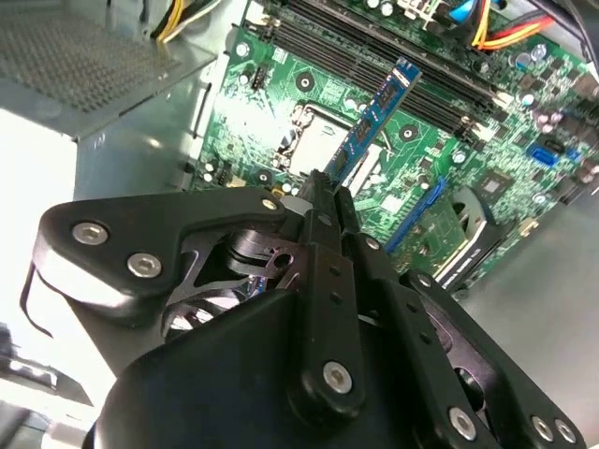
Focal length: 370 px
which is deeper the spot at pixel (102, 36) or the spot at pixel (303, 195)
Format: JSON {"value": "spot at pixel (102, 36)"}
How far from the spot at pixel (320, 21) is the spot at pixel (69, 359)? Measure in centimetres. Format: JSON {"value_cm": 20.4}
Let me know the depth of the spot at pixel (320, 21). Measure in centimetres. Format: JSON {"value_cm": 20.8}
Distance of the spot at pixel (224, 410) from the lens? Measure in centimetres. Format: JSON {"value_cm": 5.8}
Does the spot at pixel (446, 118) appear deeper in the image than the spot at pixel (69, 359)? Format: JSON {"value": true}
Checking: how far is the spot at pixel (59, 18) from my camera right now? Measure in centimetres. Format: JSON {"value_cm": 18.6}
